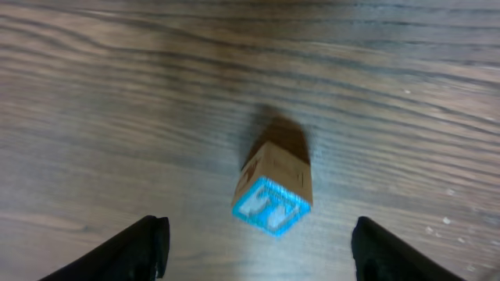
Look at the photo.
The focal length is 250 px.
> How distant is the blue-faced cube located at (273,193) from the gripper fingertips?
about 2.4 cm
